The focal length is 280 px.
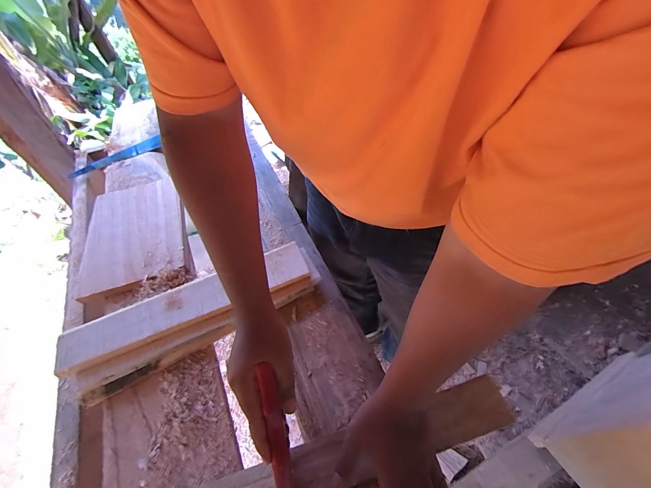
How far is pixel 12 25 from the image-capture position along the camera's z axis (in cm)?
137.2

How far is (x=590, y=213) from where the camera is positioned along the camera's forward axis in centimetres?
14.2

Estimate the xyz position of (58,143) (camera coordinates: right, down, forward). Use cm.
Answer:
(-87.8, -33.1, 92.1)

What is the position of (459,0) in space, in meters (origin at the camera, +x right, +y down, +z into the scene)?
(0.058, -0.105, 0.121)

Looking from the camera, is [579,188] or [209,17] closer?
[579,188]

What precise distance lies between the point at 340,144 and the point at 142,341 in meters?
0.433

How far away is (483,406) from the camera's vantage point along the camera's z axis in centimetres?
40.8

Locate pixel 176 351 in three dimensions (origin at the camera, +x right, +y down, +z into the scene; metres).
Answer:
(-0.242, 0.175, 0.456)

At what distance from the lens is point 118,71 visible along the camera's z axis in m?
1.924

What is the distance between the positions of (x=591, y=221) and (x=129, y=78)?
2.630 meters

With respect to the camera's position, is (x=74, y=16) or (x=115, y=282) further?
(x=74, y=16)

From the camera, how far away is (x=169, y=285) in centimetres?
54.0

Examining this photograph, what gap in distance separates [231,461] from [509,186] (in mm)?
472

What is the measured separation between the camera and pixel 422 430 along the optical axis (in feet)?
1.185

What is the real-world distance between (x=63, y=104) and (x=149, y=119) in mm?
1024

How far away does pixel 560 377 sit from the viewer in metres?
1.060

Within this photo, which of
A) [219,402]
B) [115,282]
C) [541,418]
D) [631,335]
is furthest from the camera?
[631,335]

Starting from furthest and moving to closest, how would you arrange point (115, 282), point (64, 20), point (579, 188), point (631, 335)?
point (64, 20) > point (631, 335) > point (115, 282) > point (579, 188)

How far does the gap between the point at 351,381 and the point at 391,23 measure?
0.457m

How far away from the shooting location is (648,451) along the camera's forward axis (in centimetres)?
53.0

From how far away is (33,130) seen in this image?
85.5 centimetres

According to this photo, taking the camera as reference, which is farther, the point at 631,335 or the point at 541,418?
the point at 631,335

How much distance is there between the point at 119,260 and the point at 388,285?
565 millimetres
